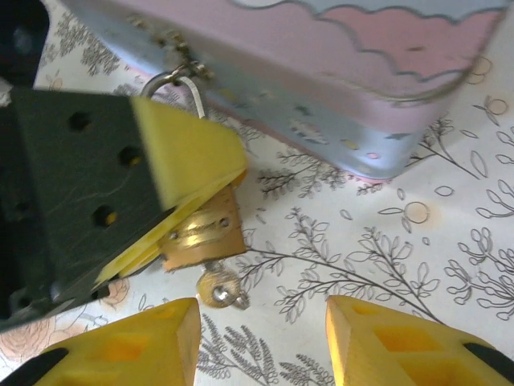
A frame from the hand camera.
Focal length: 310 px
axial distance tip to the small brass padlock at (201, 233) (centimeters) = 2.2
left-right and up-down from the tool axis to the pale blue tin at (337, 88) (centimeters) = right: 1.7, up: 6.3
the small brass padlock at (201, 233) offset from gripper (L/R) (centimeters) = left: 2.1
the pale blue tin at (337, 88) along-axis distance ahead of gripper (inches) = 0.3
